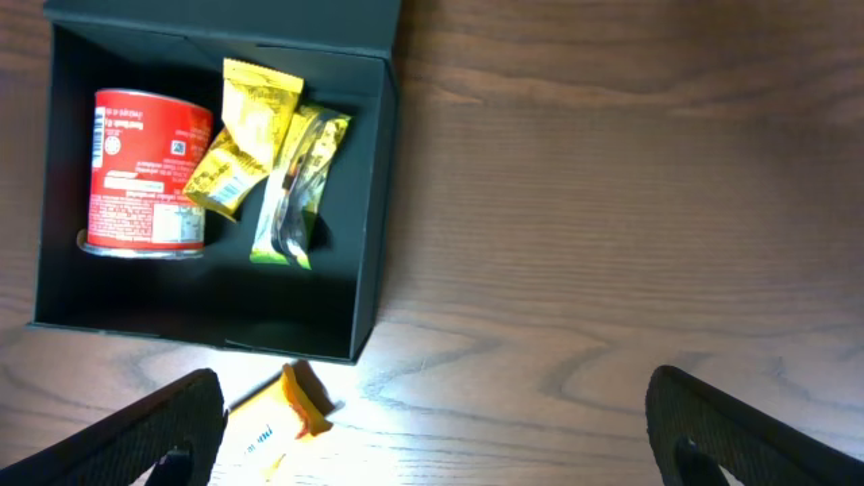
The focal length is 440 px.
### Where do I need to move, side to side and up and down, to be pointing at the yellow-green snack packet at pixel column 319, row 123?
left by 75 millimeters, up by 21 millimeters

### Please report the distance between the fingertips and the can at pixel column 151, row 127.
258 millimeters

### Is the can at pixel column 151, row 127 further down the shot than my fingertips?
no

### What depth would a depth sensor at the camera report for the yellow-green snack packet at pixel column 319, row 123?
297 millimeters

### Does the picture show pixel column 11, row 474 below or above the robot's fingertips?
below

